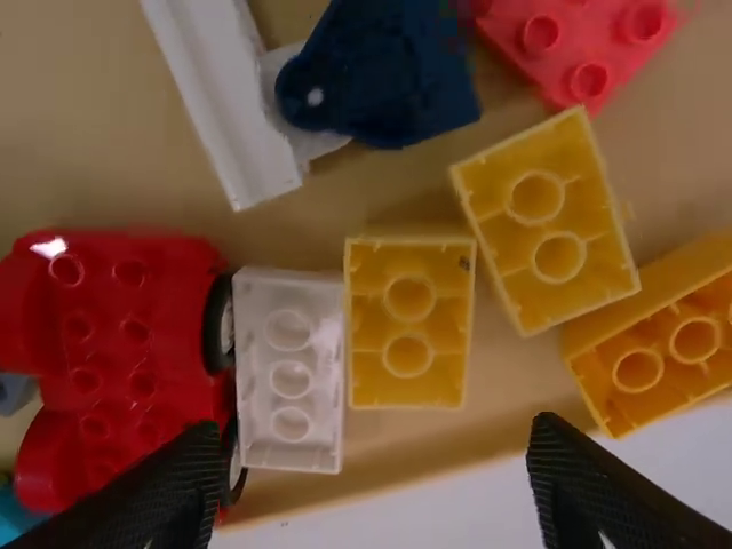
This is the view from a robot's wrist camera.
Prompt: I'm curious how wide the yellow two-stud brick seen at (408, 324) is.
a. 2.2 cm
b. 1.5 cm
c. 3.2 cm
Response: c.

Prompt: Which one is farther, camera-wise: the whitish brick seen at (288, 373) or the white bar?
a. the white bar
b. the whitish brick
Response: b.

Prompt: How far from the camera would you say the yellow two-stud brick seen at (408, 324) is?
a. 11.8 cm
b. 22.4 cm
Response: a.

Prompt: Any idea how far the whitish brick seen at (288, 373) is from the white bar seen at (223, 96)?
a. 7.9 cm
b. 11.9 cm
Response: a.

